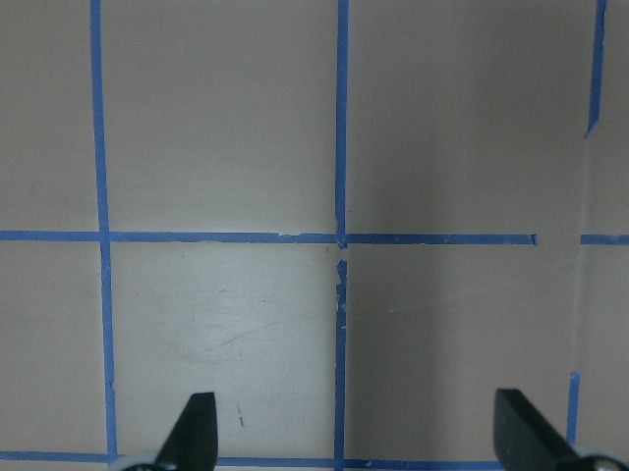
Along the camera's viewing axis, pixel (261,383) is 47 centimetres out.
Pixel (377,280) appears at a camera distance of 46 centimetres.
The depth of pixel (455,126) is 44 centimetres.
